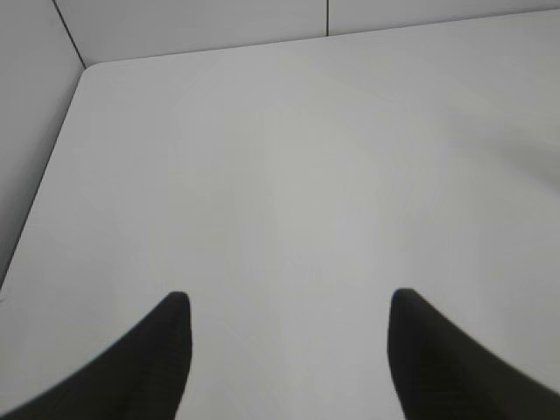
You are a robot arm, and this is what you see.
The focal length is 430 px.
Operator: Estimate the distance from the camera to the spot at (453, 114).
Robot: Approx. 54 centimetres
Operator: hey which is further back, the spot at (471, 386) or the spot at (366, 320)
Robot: The spot at (366, 320)
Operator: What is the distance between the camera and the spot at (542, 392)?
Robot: Approx. 7 centimetres
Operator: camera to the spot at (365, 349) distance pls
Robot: Approx. 36 centimetres
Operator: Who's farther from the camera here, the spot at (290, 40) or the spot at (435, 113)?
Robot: The spot at (290, 40)
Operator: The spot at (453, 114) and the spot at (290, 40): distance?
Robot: Approx. 29 centimetres
